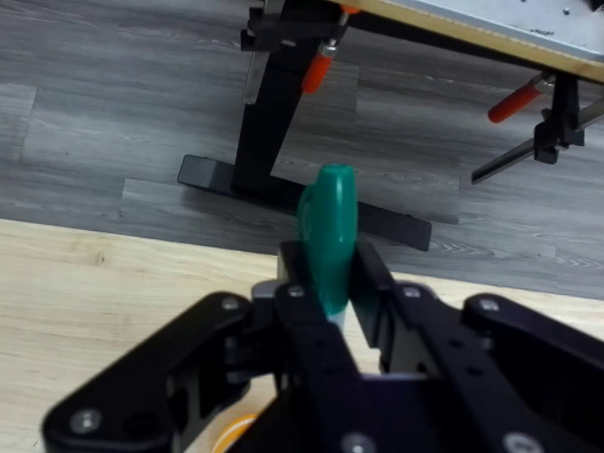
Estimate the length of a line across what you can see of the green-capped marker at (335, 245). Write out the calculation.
Real span ~ 1.8 cm
Edges: (303, 245), (355, 245)
Span in pixels = 355 - 303 = 52 px
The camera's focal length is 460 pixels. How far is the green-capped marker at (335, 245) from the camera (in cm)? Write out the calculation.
Distance = focal length * real span / span in pixels = 460 * 1.8 / 52 = 15.9 cm
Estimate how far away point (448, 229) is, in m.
1.317
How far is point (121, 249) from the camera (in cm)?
33.0
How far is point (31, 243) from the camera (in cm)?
32.5
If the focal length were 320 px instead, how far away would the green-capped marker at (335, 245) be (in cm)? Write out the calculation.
Distance = focal length * real span / span in pixels = 320 * 1.8 / 52 = 11.1 cm
